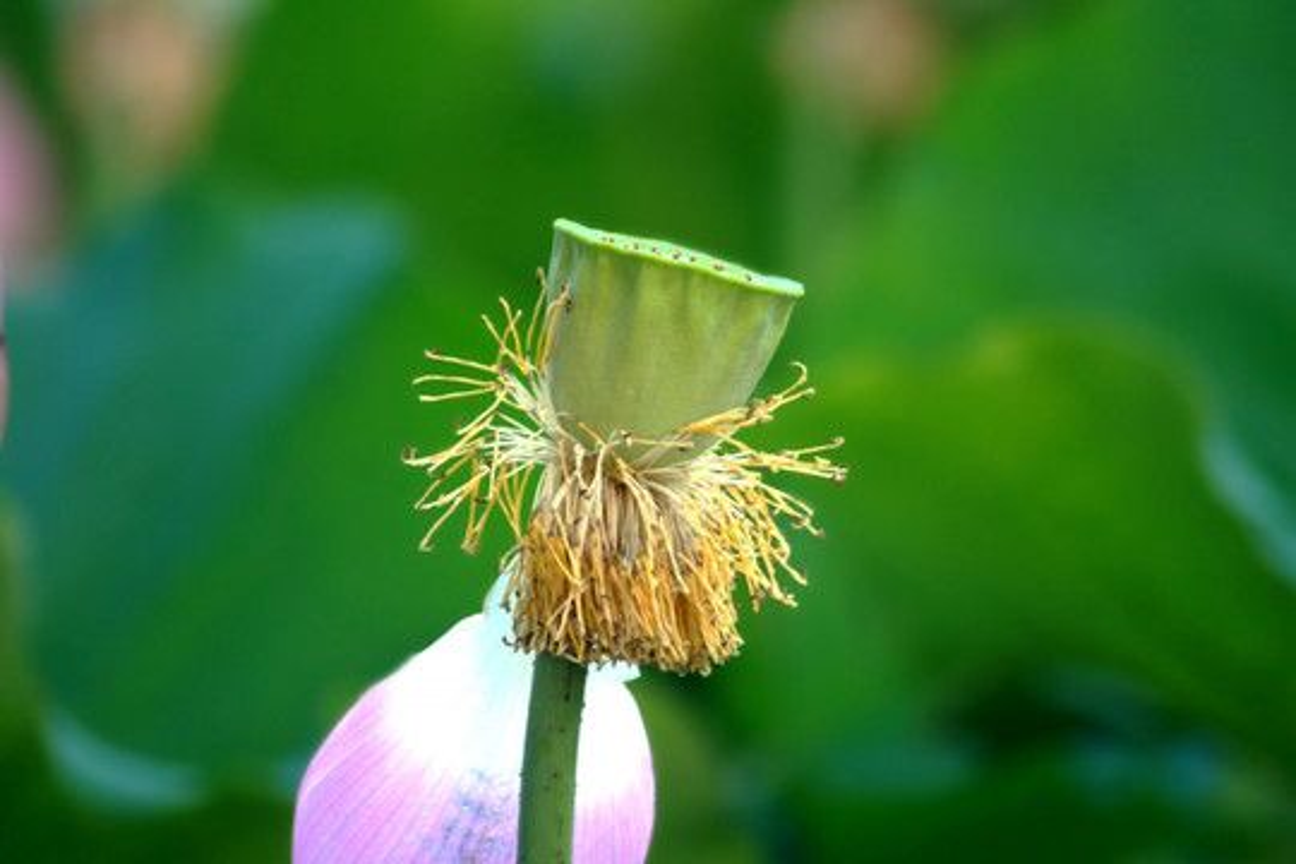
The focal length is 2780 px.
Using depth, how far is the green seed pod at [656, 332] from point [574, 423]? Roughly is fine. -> They're about 3 cm apart.
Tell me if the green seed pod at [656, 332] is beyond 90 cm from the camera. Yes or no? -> No
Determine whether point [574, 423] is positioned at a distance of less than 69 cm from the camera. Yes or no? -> Yes
